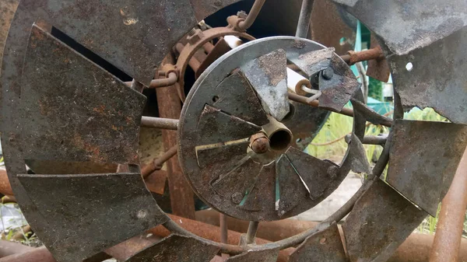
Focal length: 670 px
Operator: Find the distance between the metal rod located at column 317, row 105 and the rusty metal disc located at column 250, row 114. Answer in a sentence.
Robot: A straight line from the metal rod located at column 317, row 105 to the rusty metal disc located at column 250, row 114 would be 0.19 m long.
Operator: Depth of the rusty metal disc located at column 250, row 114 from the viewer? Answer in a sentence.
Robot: By my estimate, the rusty metal disc located at column 250, row 114 is 1.06 m from the camera.
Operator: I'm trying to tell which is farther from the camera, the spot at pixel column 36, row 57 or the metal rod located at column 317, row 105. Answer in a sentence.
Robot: Depth comparison of the spot at pixel column 36, row 57 and the metal rod located at column 317, row 105: the farther is the metal rod located at column 317, row 105.
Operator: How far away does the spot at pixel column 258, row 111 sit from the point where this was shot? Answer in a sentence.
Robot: In this image, the depth of the spot at pixel column 258, row 111 is roughly 1.06 m.
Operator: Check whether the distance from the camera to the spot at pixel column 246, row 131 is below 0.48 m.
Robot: no
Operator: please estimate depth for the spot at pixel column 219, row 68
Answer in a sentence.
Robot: The distance from the camera to the spot at pixel column 219, row 68 is 1.04 m.
